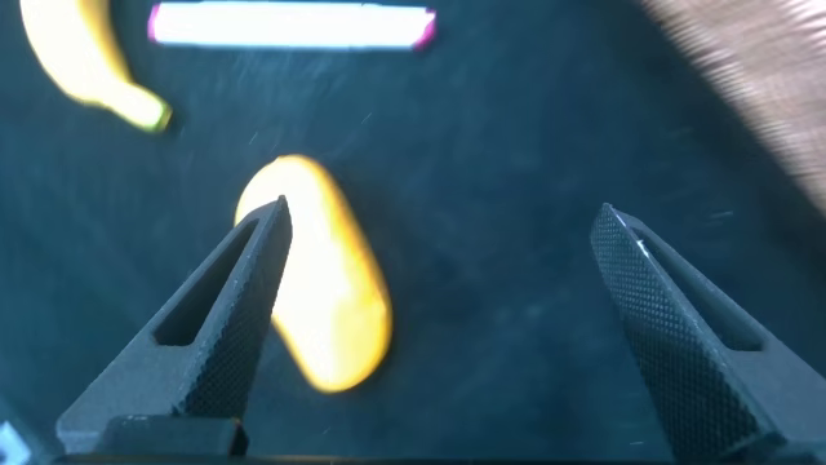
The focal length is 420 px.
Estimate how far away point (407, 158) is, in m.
0.227
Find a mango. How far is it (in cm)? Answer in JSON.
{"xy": [323, 284], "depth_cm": 20.0}
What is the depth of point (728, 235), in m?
0.208
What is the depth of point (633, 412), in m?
0.226
